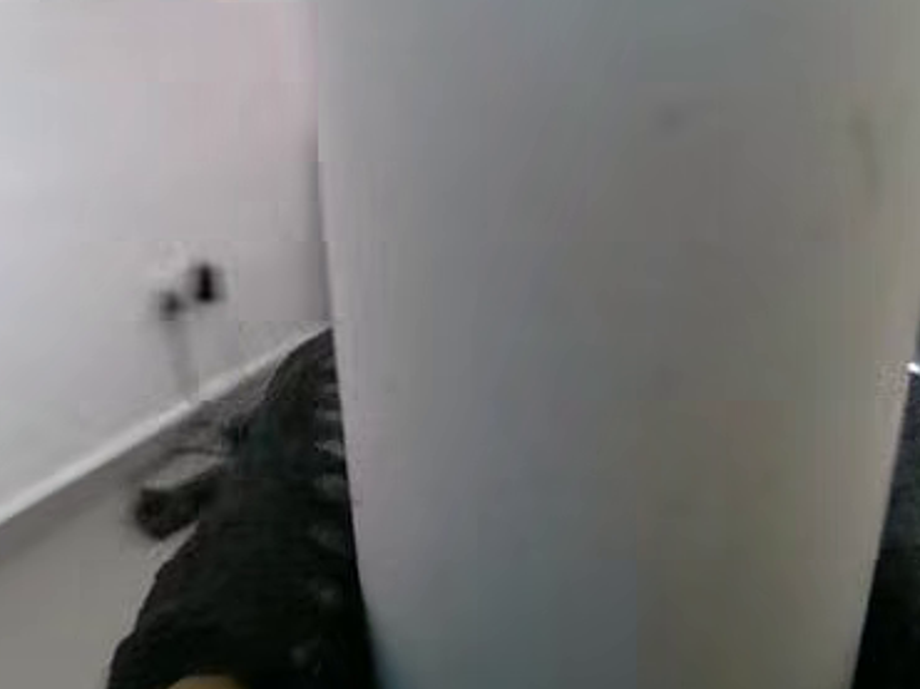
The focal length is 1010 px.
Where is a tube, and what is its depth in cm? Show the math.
Position in the image: (640, 312)
Opposite edges: (334, 322), (918, 322)
Apparent size = 918 - 334 = 584 px
Actual size ~ 3.5 cm
Depth = focal length * actual size / apparent size = 1010 * 3.5 / 584 = 6.1 cm
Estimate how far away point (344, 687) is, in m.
0.061
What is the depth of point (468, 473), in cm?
5.5
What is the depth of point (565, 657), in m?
0.055
